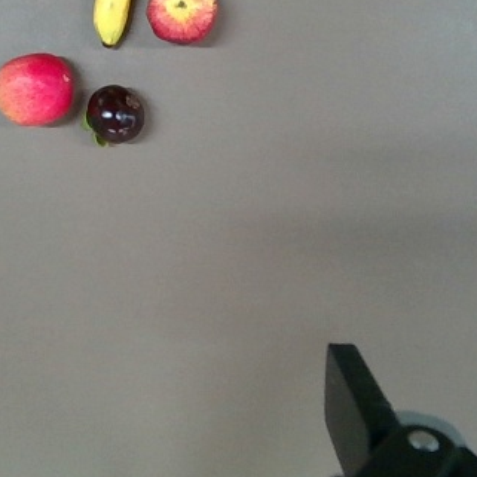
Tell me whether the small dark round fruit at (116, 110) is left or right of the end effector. Left
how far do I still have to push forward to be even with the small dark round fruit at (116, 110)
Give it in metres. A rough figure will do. ~0.43m
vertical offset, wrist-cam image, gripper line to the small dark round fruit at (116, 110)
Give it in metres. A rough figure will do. Up: 0.07m
